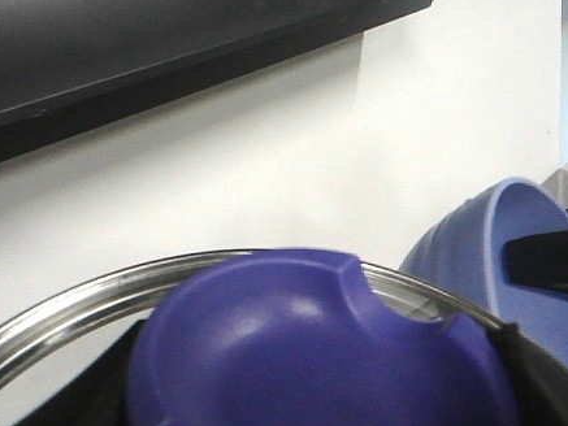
What is the depth value of the spot at [380, 316], in inches? Roughly is fine. Leave out the unit.

4

How much distance separates the camera from the spot at [109, 220], in inches? Roughly is fine. Leave out the unit.

15

Is the spot at [146, 61] located more distant from the camera compared to the spot at [117, 405]? (Y/N)

Y

the depth at the spot at [68, 388], in inches? Roughly is fine. Leave out the unit.

3

So how far away from us is the spot at [181, 347] in this picture, in inches? Roughly is fine. Leave out the unit.

4

